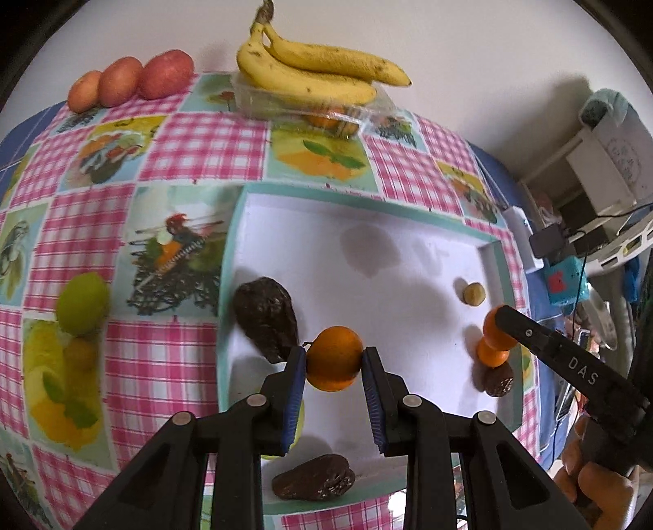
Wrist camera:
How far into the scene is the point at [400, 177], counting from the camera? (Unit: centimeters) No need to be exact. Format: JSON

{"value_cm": 26}

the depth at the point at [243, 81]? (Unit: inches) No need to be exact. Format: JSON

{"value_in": 7}

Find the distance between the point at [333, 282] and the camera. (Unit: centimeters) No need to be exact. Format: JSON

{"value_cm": 19}

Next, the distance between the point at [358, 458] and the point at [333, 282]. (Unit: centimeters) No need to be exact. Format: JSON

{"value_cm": 14}

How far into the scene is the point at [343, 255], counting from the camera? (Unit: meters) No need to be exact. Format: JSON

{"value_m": 0.20}

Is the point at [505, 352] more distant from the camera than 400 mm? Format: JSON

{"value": false}

